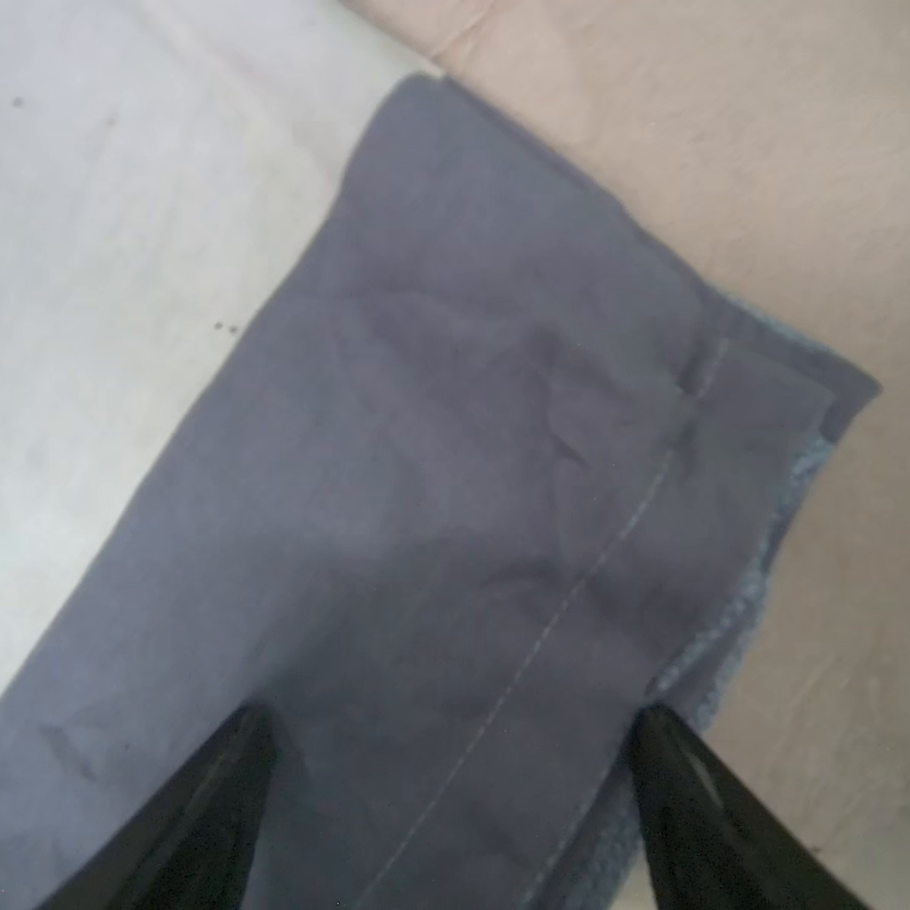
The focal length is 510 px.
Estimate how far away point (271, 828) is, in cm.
9.9
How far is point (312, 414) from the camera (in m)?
0.100
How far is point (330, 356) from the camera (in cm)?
10.1
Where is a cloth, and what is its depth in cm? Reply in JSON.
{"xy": [449, 532], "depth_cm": 10.1}
